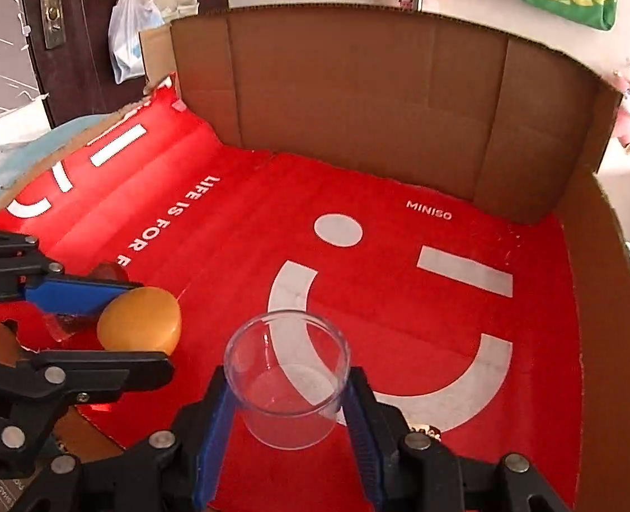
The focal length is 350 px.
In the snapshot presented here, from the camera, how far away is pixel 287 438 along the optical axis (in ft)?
0.364

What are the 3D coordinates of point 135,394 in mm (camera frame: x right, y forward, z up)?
(-83, 134, -63)

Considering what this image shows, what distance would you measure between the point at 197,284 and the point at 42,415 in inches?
4.83

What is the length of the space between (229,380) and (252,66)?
249 mm

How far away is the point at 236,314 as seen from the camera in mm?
172

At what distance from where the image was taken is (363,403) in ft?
0.307

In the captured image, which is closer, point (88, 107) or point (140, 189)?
point (140, 189)

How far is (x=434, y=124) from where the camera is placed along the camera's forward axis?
0.225 meters

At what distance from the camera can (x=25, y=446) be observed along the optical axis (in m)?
0.055

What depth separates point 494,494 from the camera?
0.060 meters

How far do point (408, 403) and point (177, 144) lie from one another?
0.272m

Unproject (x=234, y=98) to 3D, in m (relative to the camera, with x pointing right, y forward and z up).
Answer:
(-0.069, 0.278, 0.143)

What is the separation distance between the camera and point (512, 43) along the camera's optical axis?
160 mm

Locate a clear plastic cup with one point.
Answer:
(287, 377)

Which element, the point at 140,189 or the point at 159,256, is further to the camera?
the point at 140,189

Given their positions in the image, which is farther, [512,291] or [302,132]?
[302,132]

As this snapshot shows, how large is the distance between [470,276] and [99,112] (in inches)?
37.70

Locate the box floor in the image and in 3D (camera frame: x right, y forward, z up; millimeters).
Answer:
(399, 292), at (48, 189, -20)

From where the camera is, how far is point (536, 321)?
0.553 feet
